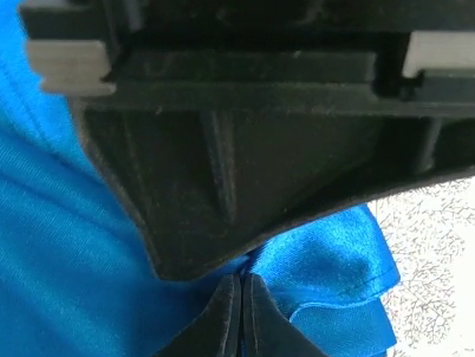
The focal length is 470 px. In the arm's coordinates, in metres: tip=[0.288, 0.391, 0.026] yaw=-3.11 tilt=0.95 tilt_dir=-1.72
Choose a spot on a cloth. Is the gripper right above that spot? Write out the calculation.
Cloth: at (8, 259)
Spot straight below the gripper: (238, 284)
Offset right in the picture ≈ -0.071 m
Offset up in the picture ≈ 0.008 m
Picture right, in the arm's axes = (cos(yaw), sin(yaw)) = (cos(-3.11), sin(-3.11)) = (-1.000, -0.032)
Picture up, in the arm's axes = (-sin(yaw), cos(yaw)) = (0.032, -1.000)
Move = offset right × picture right + offset up × picture up = -0.071 × (-1.000, -0.032) + 0.008 × (0.032, -1.000) = (0.071, -0.006) m
Target = tip + move = (0.288, 0.391) + (0.071, -0.006) = (0.359, 0.385) m
Distance to move = √(0.071² + (-0.006)²) = 0.071 m
Lined up (within 0.02 m)? 0.071 ≥ 0.02, so no
